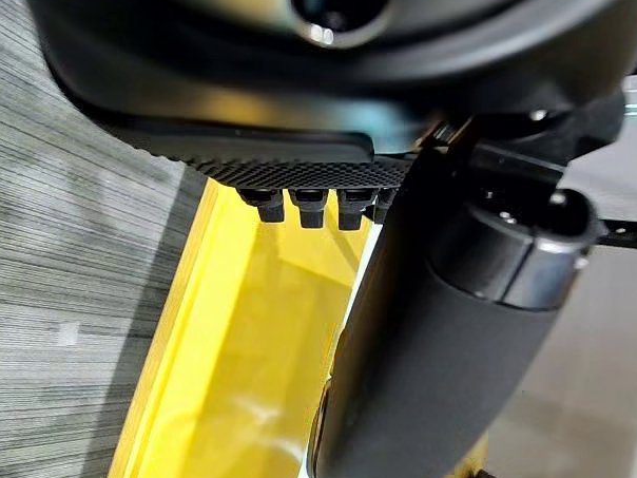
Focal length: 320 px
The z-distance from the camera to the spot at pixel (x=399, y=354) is 6.4 cm.
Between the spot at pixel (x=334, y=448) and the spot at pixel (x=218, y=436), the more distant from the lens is the spot at pixel (x=218, y=436).
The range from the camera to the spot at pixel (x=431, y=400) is 6.6 cm.
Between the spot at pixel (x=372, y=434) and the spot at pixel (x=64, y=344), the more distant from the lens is the spot at pixel (x=64, y=344).
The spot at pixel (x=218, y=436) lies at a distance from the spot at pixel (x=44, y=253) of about 42.6 cm.
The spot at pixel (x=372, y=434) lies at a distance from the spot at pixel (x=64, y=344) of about 68.1 cm.
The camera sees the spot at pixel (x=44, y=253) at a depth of 53.1 cm.
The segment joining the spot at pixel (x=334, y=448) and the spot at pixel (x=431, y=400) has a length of 3.4 cm.
